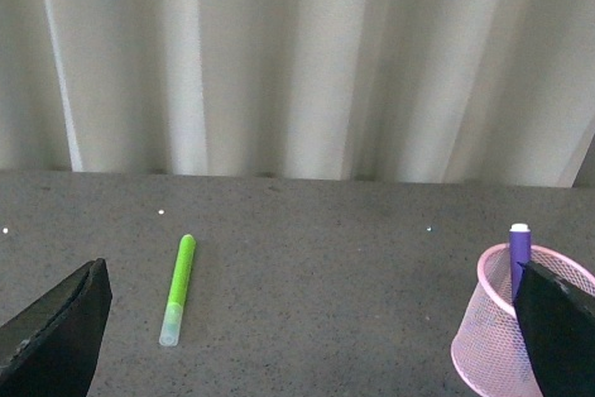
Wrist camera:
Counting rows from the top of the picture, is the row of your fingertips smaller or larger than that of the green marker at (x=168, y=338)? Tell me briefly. The row number is smaller for the fingertips.
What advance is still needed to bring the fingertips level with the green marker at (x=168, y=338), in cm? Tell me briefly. About 22.4 cm, forward only.
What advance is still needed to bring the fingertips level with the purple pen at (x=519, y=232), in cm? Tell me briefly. About 23.7 cm, forward only.
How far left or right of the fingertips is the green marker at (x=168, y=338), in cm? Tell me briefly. 8.7 cm left.
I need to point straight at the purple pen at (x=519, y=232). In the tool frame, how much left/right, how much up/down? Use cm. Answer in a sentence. You'd move 19.1 cm right and 16.3 cm down.
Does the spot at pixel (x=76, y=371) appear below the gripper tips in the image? Yes.
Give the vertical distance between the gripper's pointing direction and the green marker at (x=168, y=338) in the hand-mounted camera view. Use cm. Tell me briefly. Looks like 26.4 cm down.
